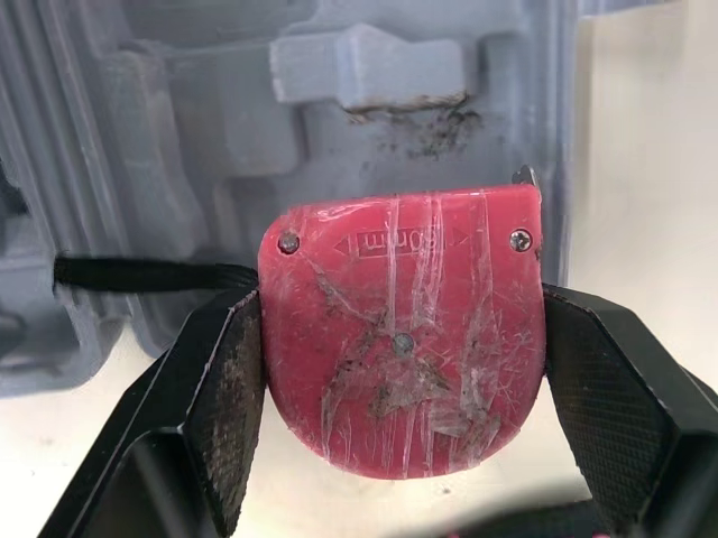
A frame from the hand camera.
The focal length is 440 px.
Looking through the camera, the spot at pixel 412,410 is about 3.4 inches away.
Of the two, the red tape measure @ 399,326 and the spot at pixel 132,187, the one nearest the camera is the red tape measure @ 399,326.
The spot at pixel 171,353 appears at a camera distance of 2.6 inches.
